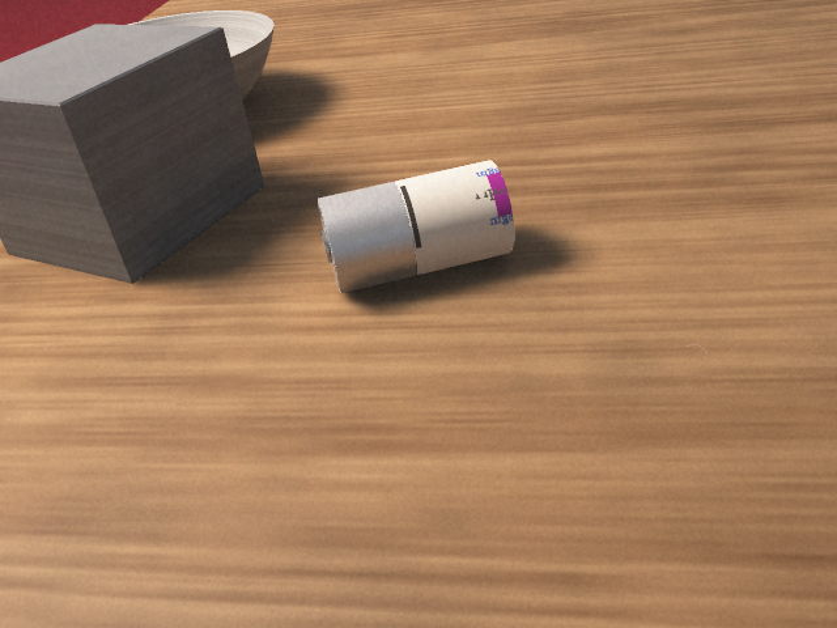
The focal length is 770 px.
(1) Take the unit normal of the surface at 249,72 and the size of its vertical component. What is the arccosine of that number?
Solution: Approx. 58°
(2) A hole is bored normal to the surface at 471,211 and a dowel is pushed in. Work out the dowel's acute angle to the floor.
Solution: Approx. 31°
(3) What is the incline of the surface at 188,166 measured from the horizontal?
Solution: Approx. 90°
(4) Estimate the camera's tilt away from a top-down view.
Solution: Approx. 55°
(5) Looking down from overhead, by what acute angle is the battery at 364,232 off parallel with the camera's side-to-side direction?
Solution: Approx. 14°
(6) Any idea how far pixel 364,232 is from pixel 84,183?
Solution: Approx. 10.3 cm
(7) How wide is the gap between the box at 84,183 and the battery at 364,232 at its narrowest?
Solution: Approx. 6.7 cm
